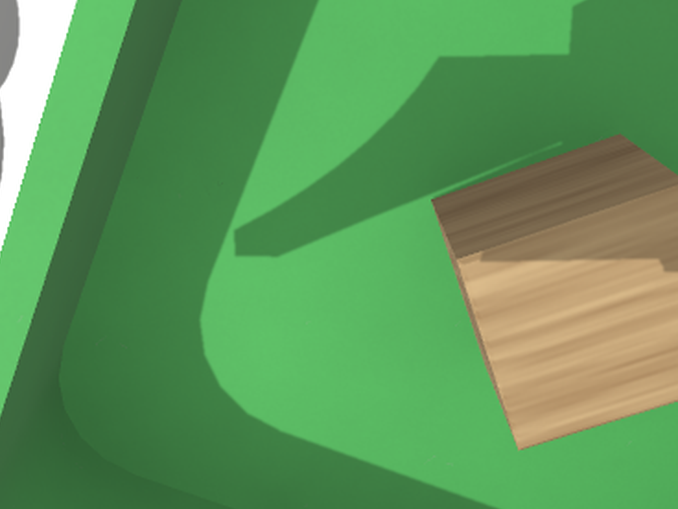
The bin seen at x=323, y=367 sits 19.6 cm from the camera.
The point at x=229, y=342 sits 19.4 cm from the camera.
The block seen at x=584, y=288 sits 15.4 cm from the camera.
